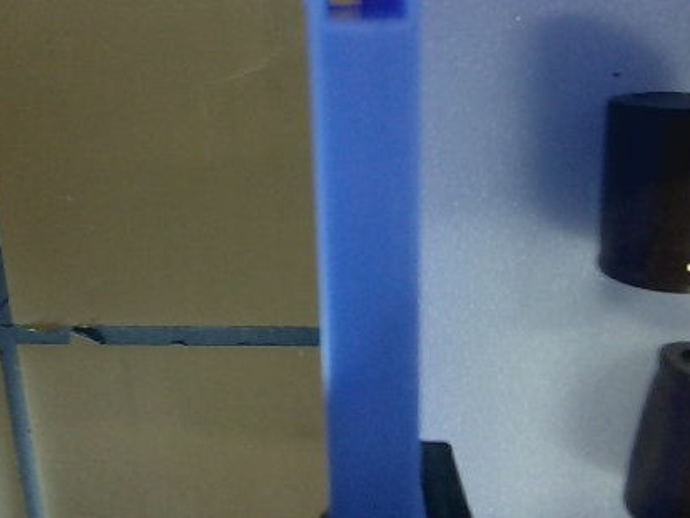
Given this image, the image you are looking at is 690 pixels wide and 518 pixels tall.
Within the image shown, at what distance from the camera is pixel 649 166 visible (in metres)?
0.275

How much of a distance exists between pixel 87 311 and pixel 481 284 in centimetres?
19.8

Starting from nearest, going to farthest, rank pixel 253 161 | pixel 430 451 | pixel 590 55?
pixel 430 451
pixel 590 55
pixel 253 161

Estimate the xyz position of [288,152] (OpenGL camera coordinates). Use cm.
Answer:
(-2.6, 4.9, -35.7)

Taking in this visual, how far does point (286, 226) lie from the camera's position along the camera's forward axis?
1.205 ft

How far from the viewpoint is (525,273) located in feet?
1.086

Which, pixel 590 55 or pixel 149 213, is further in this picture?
pixel 149 213

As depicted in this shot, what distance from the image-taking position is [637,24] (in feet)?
0.961

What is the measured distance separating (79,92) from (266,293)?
0.130m

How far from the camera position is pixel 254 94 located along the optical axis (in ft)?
1.153

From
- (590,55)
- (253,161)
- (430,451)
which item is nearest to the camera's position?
(430,451)

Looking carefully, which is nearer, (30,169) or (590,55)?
(590,55)

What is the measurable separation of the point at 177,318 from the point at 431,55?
18.1 centimetres

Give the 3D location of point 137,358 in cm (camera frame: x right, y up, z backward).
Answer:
(-10.5, -5.0, -39.7)

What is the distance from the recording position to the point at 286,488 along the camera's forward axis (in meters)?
0.406

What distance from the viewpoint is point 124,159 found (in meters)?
0.368

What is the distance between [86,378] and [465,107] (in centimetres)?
23.9

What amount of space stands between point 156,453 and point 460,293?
0.614 feet

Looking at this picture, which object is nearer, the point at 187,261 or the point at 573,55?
the point at 573,55

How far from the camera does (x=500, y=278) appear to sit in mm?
333

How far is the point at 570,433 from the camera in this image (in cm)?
35.1

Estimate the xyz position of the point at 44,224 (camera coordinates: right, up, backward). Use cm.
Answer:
(-14.9, 1.7, -38.2)

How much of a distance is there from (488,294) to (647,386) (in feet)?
0.263
